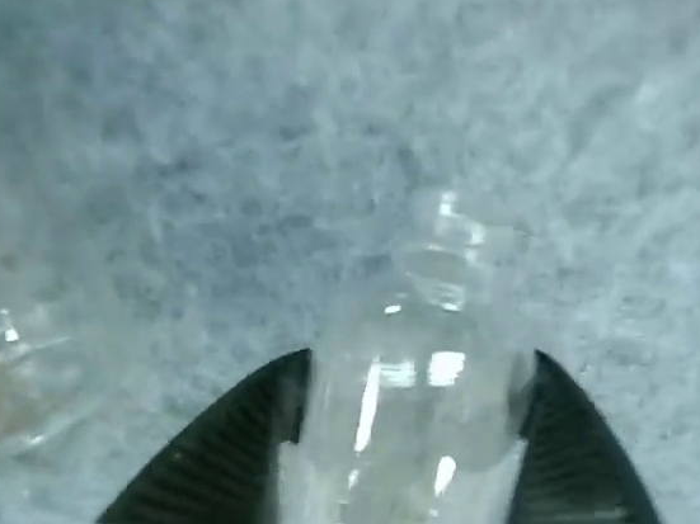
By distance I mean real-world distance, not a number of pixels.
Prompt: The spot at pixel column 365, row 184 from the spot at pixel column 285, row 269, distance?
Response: 2.6 cm

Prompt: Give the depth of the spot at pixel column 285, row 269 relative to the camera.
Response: 12.4 cm

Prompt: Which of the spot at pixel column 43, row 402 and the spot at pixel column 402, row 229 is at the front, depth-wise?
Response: the spot at pixel column 402, row 229

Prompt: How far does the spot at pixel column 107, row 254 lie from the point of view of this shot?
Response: 12.6 cm

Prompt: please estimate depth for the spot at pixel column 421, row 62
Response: 10.3 cm

